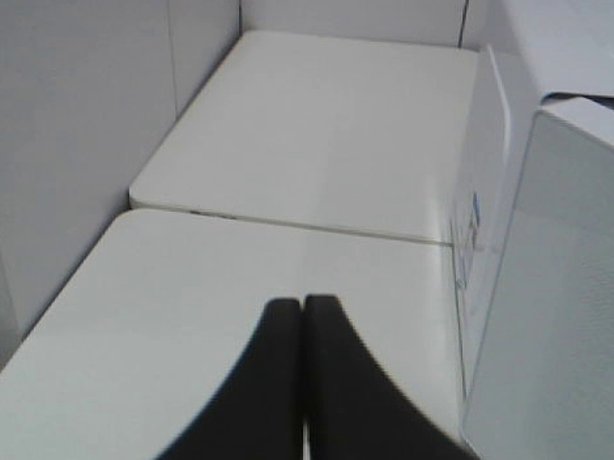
the point at (538,295) camera range ... 346 millimetres
the point at (601,86) depth value ... 324 millimetres
which nearer the point at (307,25) or the point at (284,455) ... the point at (284,455)
camera depth of the point at (388,267) ... 607 millimetres
distance the point at (307,25) to the point at (476,280) ... 790 millimetres
depth to the point at (476,280) ... 452 millimetres
3D dist the point at (538,295) to the point at (451,434) ... 153 millimetres
the point at (388,267) to the point at (284,455) straight line ... 540 millimetres
